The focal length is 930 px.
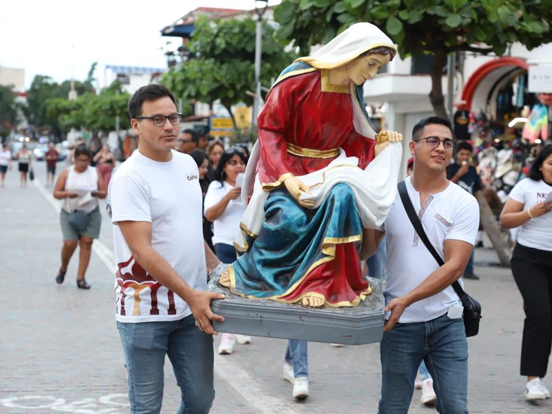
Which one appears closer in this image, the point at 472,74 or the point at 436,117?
the point at 436,117

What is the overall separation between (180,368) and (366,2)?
7056 millimetres

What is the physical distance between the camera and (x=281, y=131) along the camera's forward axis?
4.87 metres

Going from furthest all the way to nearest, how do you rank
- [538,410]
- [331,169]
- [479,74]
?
[479,74] → [538,410] → [331,169]

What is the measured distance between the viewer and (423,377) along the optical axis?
710 centimetres

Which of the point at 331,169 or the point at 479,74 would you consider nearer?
the point at 331,169

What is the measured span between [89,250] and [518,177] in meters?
9.63

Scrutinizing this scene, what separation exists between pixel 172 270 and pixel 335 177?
92 centimetres

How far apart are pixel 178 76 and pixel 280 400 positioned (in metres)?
18.3

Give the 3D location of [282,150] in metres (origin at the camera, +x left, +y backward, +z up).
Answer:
(-0.03, -4.82, 0.29)

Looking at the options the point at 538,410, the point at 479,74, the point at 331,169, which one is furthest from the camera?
the point at 479,74

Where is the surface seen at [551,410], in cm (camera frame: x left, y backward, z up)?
(-202, -678, -148)

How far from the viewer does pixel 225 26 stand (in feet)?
76.6

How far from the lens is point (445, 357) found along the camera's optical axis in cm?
474

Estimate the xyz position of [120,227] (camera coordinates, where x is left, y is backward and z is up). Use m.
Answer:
(0.72, -4.34, -0.10)

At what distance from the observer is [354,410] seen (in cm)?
666

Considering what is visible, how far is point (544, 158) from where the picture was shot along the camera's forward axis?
7044 millimetres

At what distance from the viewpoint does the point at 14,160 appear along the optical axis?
77.2 m

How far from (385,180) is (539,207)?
2.71m

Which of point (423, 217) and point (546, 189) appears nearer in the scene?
point (423, 217)

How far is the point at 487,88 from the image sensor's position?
23.7m

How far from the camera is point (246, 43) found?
77.7ft

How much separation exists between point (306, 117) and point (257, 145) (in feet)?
1.11
